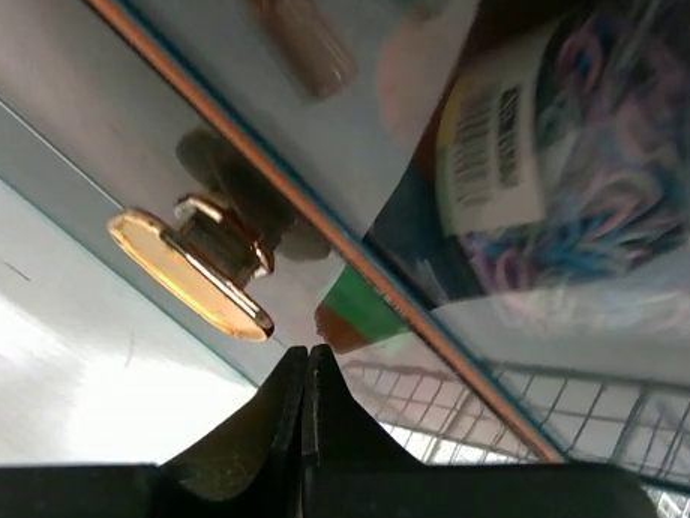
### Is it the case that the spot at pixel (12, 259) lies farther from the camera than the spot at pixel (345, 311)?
Yes

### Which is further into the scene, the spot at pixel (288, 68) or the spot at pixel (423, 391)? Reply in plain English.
The spot at pixel (423, 391) is farther.

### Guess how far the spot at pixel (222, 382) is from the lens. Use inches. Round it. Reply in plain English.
I'd say 10 inches.

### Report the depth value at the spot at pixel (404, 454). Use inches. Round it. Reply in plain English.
3 inches from the camera.

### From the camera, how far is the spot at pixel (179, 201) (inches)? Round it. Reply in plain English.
Around 5 inches.

